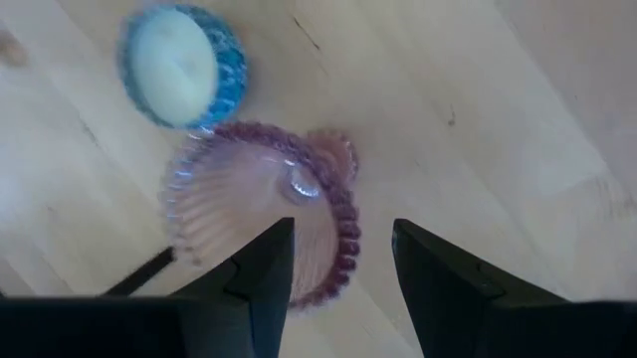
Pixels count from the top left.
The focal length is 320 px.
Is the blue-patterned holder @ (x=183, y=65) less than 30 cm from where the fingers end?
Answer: Yes.
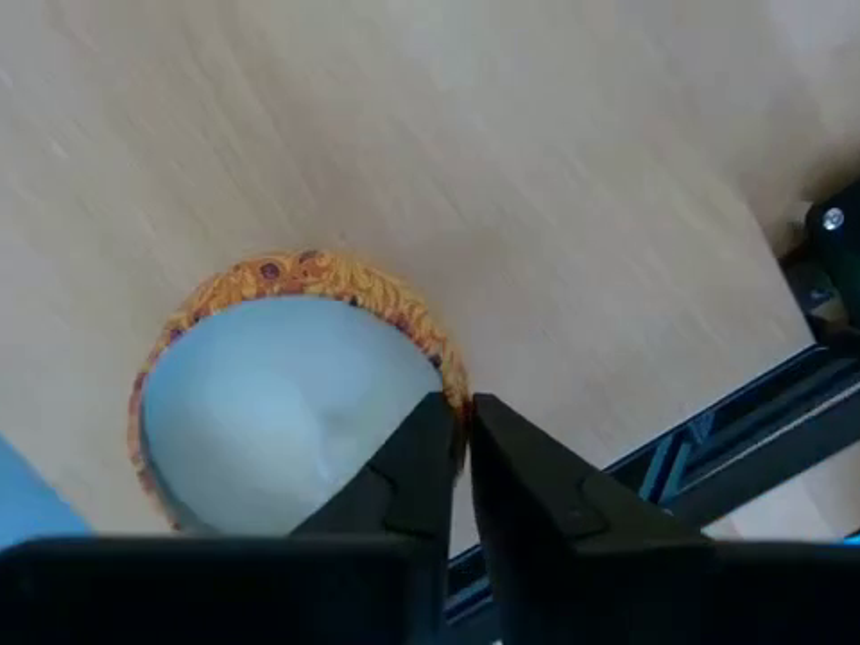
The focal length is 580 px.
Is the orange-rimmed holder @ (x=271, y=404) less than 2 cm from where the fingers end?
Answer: No.
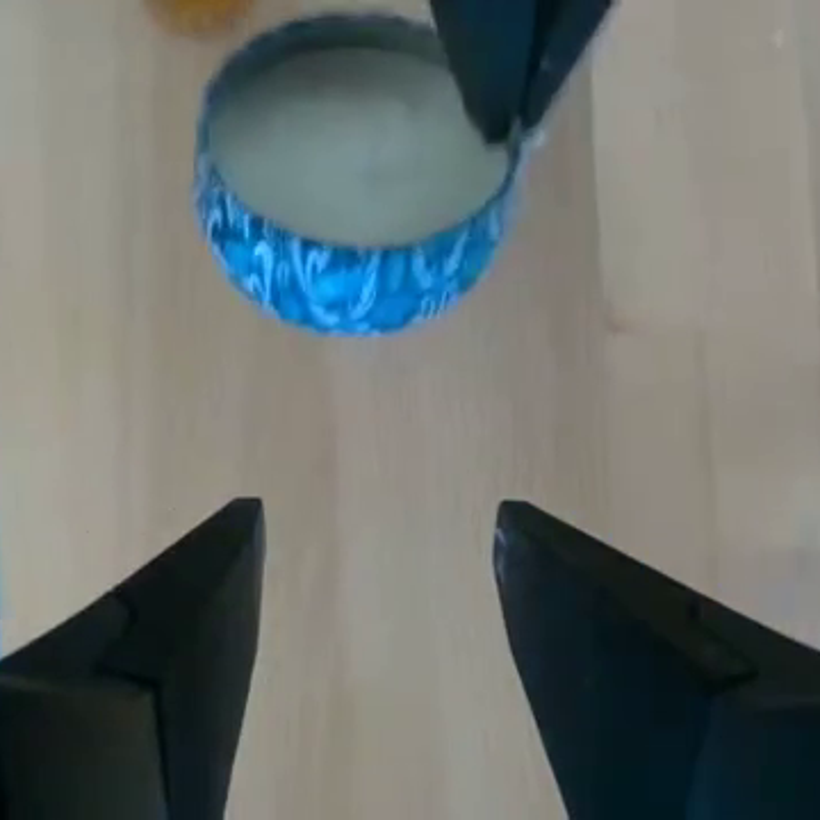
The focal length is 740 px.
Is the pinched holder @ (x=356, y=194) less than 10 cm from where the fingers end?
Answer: Yes.
